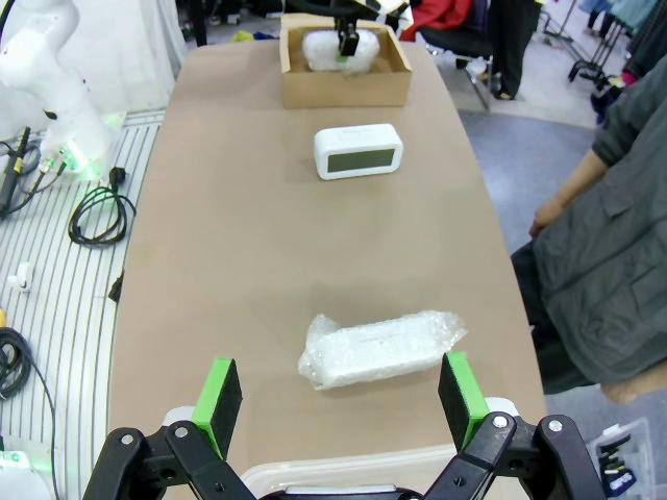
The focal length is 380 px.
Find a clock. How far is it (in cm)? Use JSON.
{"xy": [367, 150], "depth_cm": 56.9}
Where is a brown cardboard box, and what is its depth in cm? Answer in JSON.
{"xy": [380, 88], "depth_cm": 67.2}
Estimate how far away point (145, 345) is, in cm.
46.4
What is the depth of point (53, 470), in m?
0.444
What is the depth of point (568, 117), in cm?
223.1
